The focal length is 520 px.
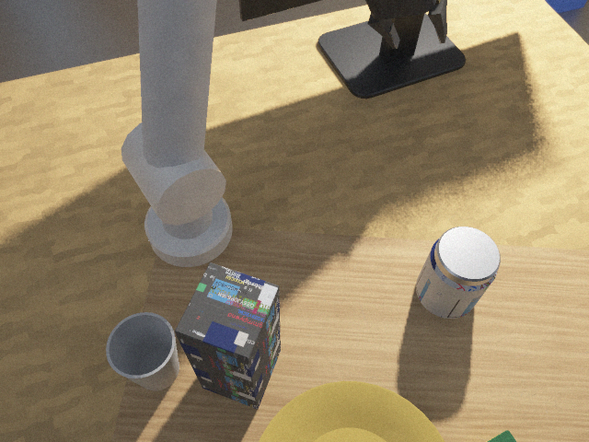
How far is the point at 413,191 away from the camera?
75.2cm

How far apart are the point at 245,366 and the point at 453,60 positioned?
669 mm

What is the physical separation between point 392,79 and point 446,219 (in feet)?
0.896

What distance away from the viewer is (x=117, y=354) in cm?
55.1

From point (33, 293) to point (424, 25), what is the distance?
2.529 ft

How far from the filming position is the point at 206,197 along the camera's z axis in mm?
590

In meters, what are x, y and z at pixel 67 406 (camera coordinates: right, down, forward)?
(-0.254, 0.208, 0.585)

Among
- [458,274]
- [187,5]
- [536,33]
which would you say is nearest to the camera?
[187,5]

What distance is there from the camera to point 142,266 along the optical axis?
681mm

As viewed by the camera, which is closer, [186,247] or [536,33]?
[186,247]

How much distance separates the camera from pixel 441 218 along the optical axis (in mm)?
728

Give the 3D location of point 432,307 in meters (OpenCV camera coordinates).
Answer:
(0.167, 0.105, 0.634)

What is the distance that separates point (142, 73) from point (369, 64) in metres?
0.499

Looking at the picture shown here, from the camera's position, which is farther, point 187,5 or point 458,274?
point 458,274

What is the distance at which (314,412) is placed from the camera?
57.2 centimetres

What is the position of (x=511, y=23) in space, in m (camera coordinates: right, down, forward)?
(0.400, -0.364, 0.962)

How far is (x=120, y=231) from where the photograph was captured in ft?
2.325

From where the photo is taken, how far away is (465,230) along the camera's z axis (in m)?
0.593

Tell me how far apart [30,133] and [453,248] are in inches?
25.31

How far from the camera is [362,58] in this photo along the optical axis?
89.0 cm

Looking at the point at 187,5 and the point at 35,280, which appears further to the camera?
the point at 35,280

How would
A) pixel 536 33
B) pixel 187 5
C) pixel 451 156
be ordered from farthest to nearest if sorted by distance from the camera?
1. pixel 536 33
2. pixel 451 156
3. pixel 187 5

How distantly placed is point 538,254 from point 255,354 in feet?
1.439
